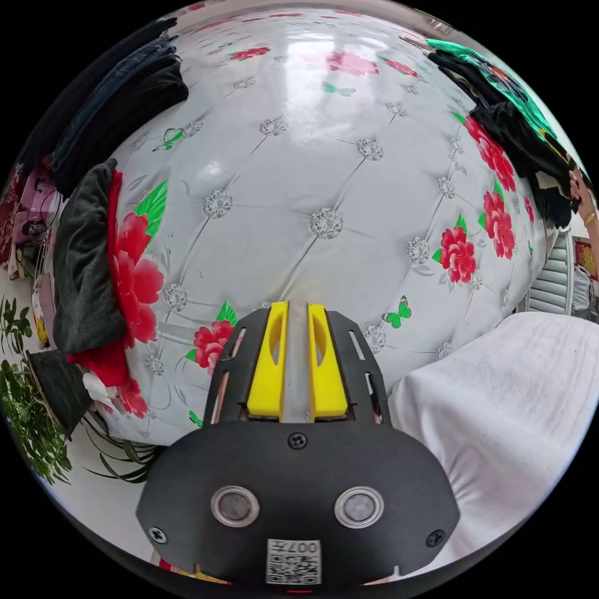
Point [178, 212] is how far from the camera, in meters?

The scene depth at point [178, 212] is 0.149 meters.

Point [284, 289] is how far from the camera, in meters?

The scene depth at point [284, 289] is 0.169 meters.

Point [389, 331] is how far from the camera, in meters?

The scene depth at point [389, 331] is 0.179 meters.

Point [324, 242] is how far from the camera, in meters?

The scene depth at point [324, 242] is 0.162 meters.

Point [370, 266] is how far from the camera, in meters?

The scene depth at point [370, 266] is 0.167 meters.

Point [274, 196] is how far from the camera, in meters?

The scene depth at point [274, 196] is 0.152 meters.

